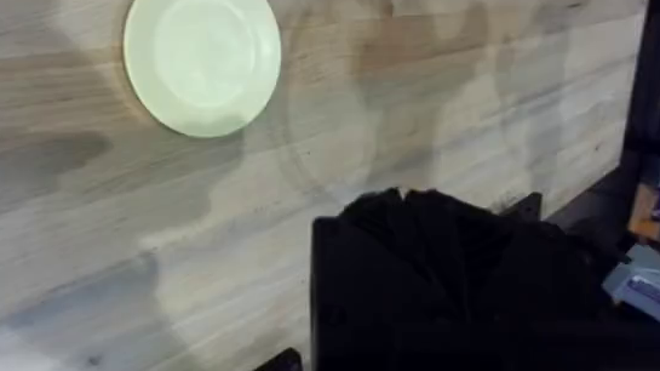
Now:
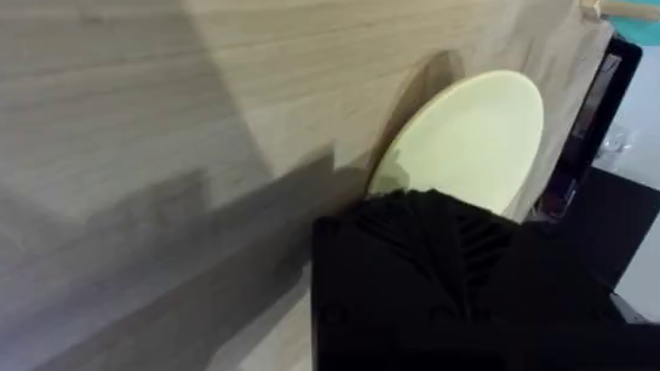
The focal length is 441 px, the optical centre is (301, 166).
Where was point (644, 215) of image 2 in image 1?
out of view
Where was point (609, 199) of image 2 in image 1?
out of view
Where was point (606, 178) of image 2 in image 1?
out of view
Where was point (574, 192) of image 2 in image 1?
out of view
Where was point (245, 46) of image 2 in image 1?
out of view
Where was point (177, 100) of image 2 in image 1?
out of view
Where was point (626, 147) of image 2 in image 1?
out of view
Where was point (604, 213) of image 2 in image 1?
out of view
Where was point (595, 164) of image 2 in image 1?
out of view
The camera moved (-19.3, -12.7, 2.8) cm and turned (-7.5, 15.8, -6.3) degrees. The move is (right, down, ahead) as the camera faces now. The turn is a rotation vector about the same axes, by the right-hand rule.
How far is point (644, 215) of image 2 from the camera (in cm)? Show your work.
Match in image 1: out of view, so can't triangulate
Depth ≈ 224.2 cm
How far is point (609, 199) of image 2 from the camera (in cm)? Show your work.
Match in image 1: out of view, so can't triangulate
Depth ≈ 229.2 cm
